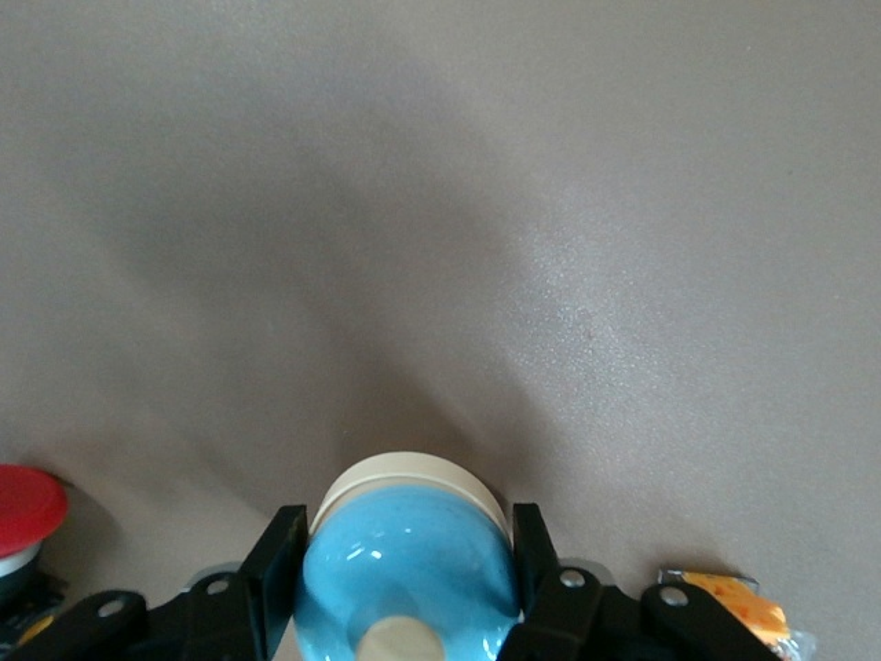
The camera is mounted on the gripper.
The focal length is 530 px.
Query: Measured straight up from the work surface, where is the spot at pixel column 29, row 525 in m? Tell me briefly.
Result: Its height is 0.020 m.
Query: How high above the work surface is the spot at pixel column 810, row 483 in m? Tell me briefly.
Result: Its height is 0.000 m.
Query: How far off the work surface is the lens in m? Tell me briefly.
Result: It's 0.156 m up.
